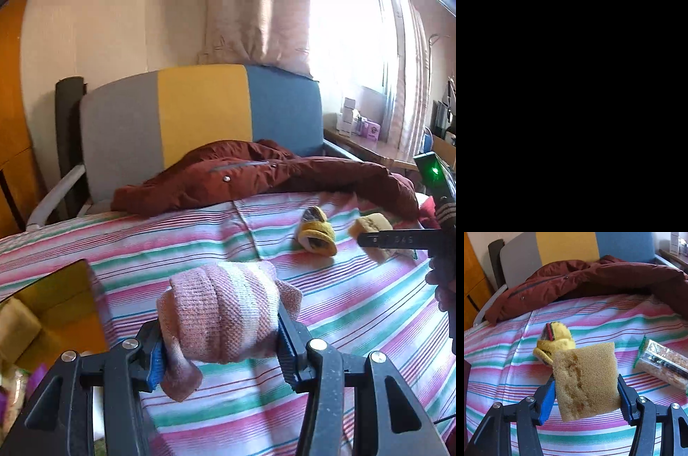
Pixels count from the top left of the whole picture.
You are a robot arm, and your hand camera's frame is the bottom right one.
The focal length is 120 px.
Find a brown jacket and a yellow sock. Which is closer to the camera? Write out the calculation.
Brown jacket: pixel (605, 280), depth ~ 23.5 cm
Yellow sock: pixel (555, 344), depth ~ 16.4 cm
Comparison: 16.4 < 23.5
Answer: yellow sock
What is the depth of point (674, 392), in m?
0.129
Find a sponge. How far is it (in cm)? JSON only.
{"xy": [586, 381], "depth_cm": 9.6}
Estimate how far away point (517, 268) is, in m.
0.638
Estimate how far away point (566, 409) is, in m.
0.092
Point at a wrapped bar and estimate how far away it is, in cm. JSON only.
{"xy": [666, 369], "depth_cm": 13.6}
